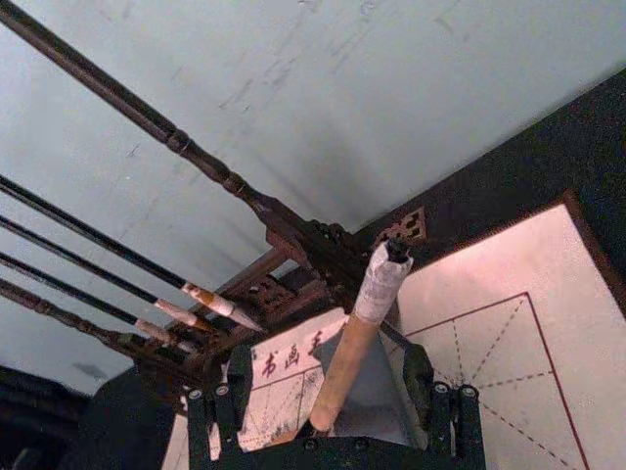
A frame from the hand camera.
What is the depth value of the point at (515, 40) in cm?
26.9

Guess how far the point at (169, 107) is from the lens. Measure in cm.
33.4

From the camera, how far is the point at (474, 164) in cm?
33.4

